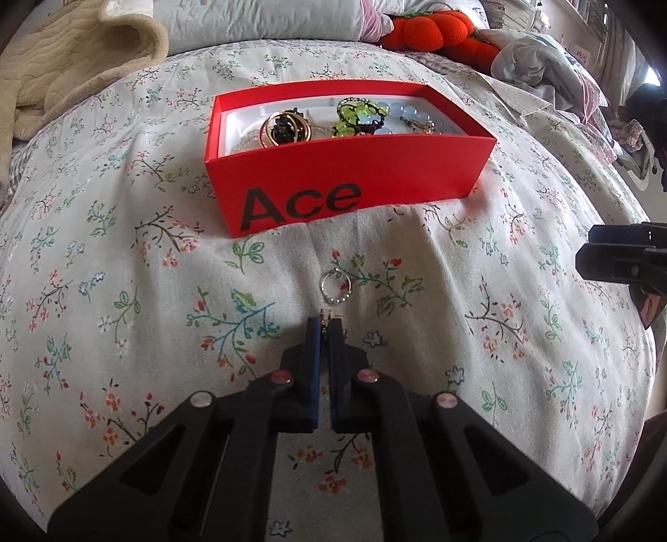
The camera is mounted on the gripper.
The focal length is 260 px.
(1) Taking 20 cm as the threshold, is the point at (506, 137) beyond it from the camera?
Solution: Yes.
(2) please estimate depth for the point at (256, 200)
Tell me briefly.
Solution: It's roughly 12.8 cm from the lens.
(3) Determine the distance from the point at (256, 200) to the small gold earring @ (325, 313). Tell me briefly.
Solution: Around 6.8 cm, point to point.
